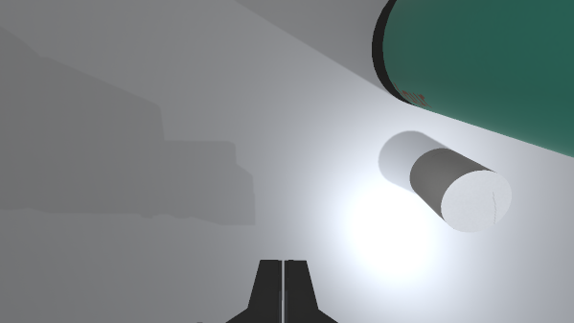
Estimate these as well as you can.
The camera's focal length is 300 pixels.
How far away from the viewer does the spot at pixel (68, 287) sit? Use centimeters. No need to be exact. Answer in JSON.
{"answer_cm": 16}
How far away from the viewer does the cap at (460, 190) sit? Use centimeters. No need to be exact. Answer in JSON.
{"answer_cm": 11}
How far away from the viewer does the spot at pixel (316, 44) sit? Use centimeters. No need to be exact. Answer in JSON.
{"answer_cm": 12}
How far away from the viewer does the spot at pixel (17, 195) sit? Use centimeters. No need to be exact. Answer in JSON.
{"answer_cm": 14}
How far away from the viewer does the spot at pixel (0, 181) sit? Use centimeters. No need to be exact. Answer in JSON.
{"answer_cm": 14}
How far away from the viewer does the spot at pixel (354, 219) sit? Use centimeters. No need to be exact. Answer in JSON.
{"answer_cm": 15}
